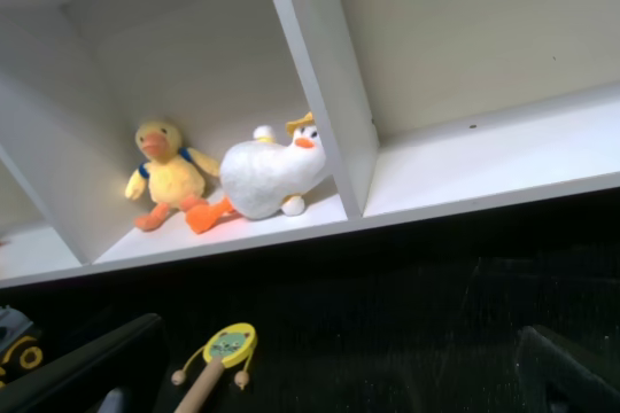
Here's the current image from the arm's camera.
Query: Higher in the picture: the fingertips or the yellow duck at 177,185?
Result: The yellow duck at 177,185
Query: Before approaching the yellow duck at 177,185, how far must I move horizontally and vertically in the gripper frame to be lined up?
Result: Left: 21.1 cm and down: 11.4 cm
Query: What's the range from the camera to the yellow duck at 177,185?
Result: 45.2 cm
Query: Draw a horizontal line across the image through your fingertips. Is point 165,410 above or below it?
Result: Below
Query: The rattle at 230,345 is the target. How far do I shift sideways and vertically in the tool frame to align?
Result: Left: 11.0 cm and down: 19.9 cm
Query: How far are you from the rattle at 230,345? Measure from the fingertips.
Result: 28.3 cm
